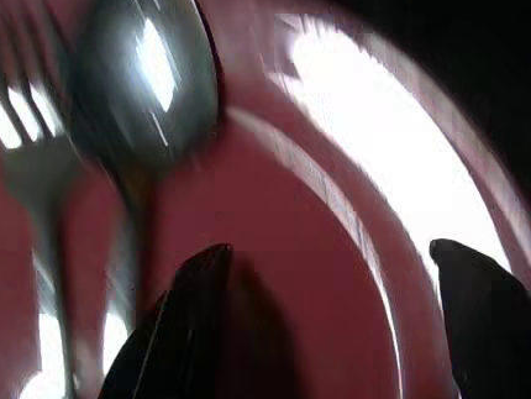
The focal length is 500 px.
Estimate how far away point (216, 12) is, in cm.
12.9
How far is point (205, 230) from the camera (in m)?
0.12
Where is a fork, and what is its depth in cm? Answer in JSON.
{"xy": [20, 101], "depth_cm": 12.9}
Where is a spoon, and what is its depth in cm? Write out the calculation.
Location: (141, 79)
Opposite edges: (82, 148), (202, 139)
Span in pixels = sqrt((202 - 82)^2 + (148 - 139)^2) = 120 px
True span: about 3.1 cm
Depth = focal length * true span / span in pixels = 500 * 3.1 / 120 = 12.9 cm
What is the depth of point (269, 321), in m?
0.11
